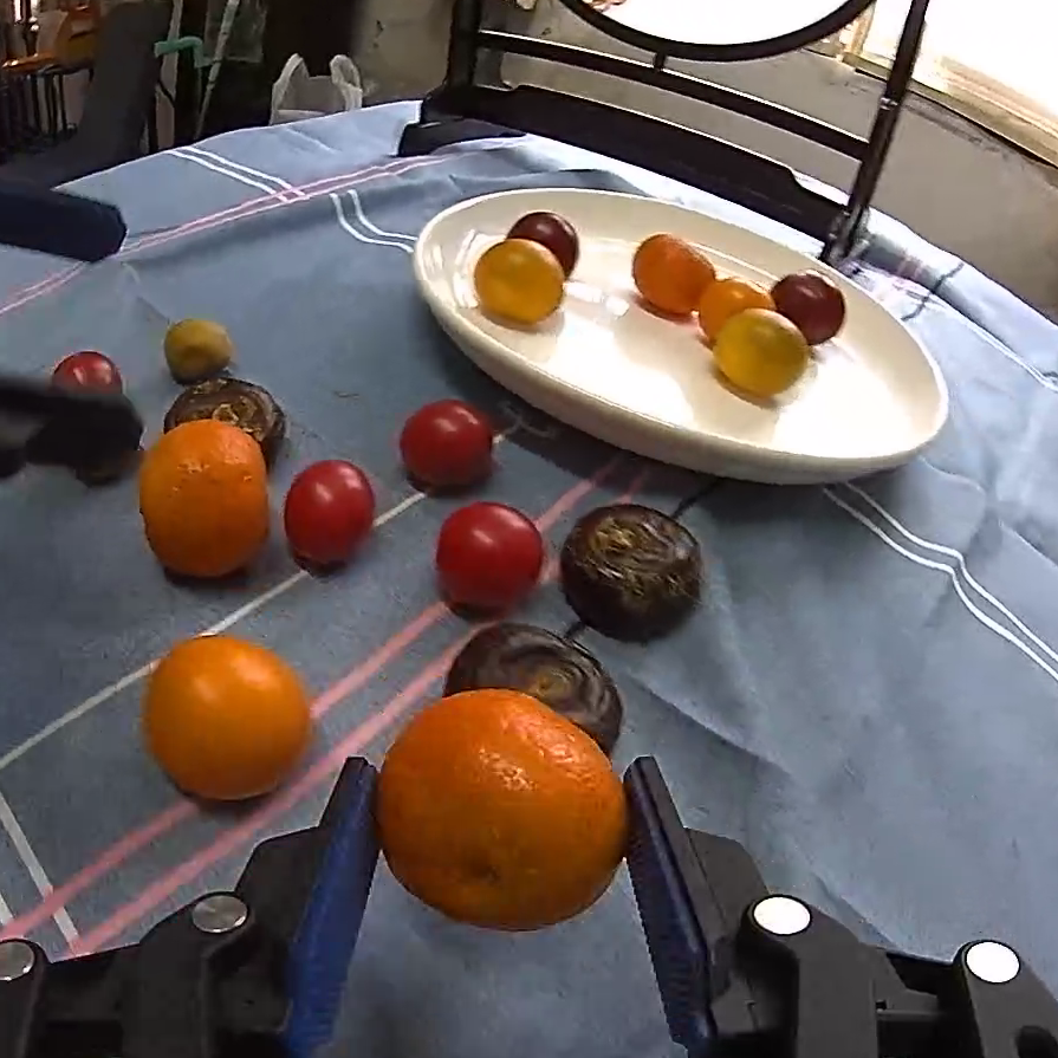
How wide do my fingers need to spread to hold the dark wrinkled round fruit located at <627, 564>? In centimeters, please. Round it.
It measures about 4 centimetres.

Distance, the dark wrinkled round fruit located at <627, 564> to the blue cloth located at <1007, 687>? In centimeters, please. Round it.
Best guess: 15 centimetres.

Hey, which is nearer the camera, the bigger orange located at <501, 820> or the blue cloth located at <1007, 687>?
The bigger orange sits closer.

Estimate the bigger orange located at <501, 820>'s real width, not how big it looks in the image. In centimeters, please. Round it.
Approximately 4 centimetres.

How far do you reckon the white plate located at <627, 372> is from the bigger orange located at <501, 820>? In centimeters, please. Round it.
It comes to 24 centimetres.

